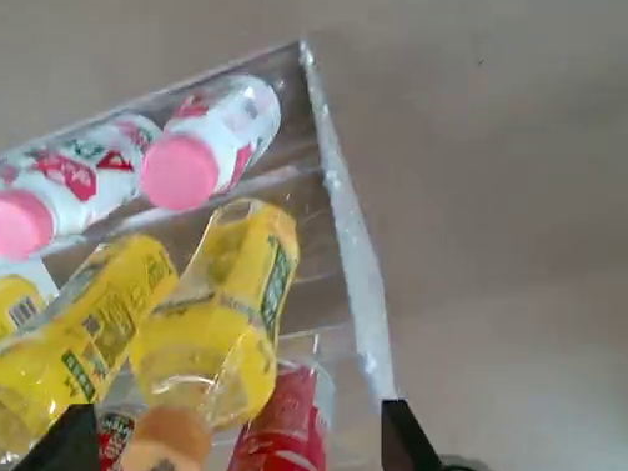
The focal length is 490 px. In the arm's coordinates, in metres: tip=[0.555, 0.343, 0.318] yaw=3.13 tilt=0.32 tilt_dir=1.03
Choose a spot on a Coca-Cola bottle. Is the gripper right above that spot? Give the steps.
Coca-Cola bottle: at (276, 464)
Going straight down, the gripper lands at: (318, 165)
Error right in the image ≈ 0.003 m
Error up in the image ≈ -0.076 m
Image right, in the arm's axes = (cos(yaw), sin(yaw)) = (cos(3.13), sin(3.13)) = (-1.000, 0.012)
Image up, in the arm's axes = (-sin(yaw), cos(yaw)) = (-0.012, -1.000)
Move = error right · image right + error up · image up = 0.003 · (-1.000, 0.012) + (-0.076) · (-0.012, -1.000) = (-0.002, 0.076) m
Goal = tip + move = (0.555, 0.343) + (-0.002, 0.076) = (0.553, 0.419) m
Length of the move = √((-0.002)² + 0.076²) = 0.076 m
Lined up (within 0.02 m)? 0.076 ≥ 0.02, so no
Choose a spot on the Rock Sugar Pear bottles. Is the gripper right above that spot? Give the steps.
Rock Sugar Pear bottles: at (219, 307)
Going straight down, the gripper lands at: (318, 165)
Error right in the image ≈ -0.025 m
Error up in the image ≈ -0.002 m
Image right, in the arm's axes = (cos(yaw), sin(yaw)) = (cos(3.13), sin(3.13)) = (-1.000, 0.012)
Image up, in the arm's axes = (-sin(yaw), cos(yaw)) = (-0.012, -1.000)
Move = error right · image right + error up · image up = -0.025 · (-1.000, 0.012) + (-0.002) · (-0.012, -1.000) = (0.025, 0.002) m
Goal = tip + move = (0.555, 0.343) + (0.025, 0.002) = (0.580, 0.345) m
Length of the move = √(0.025² + 0.002²) = 0.025 m
Lined up (within 0.02 m)? 0.025 ≥ 0.02, so no
